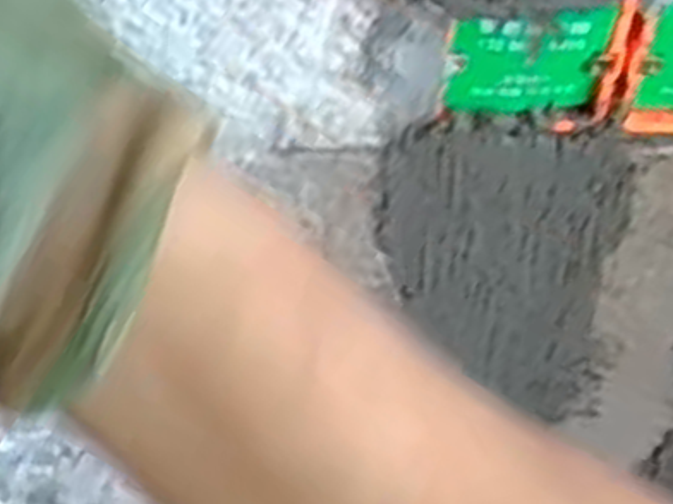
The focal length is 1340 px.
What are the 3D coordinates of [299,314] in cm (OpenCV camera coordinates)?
(-0.7, 1.2, 25.3)

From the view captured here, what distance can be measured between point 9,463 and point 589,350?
33.6 cm

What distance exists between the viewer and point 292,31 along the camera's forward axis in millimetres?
549

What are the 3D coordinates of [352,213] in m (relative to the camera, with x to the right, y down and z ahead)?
(0.008, -0.018, 0.633)

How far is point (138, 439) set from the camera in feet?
0.858

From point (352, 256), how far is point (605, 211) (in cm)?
12.4

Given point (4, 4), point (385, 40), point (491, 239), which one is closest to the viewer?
point (4, 4)

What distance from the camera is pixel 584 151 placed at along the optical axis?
61.2cm

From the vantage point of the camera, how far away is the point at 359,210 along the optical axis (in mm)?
632

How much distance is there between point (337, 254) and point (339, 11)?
0.145m

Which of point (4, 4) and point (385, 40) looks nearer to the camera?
point (4, 4)

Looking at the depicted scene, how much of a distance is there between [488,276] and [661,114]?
126mm

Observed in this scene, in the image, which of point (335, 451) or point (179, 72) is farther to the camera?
point (179, 72)

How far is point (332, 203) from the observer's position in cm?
62.5

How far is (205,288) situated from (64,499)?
0.594m

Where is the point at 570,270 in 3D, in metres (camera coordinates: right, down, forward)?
(0.118, 0.009, 0.674)

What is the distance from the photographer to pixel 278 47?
0.555 m

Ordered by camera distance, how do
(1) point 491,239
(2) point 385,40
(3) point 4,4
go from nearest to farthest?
(3) point 4,4, (2) point 385,40, (1) point 491,239

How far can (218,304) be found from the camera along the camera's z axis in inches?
9.98

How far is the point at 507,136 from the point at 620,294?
13.6cm

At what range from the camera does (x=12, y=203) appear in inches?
9.78

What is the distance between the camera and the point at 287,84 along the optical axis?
1.869ft

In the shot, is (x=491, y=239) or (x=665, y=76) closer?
(x=665, y=76)
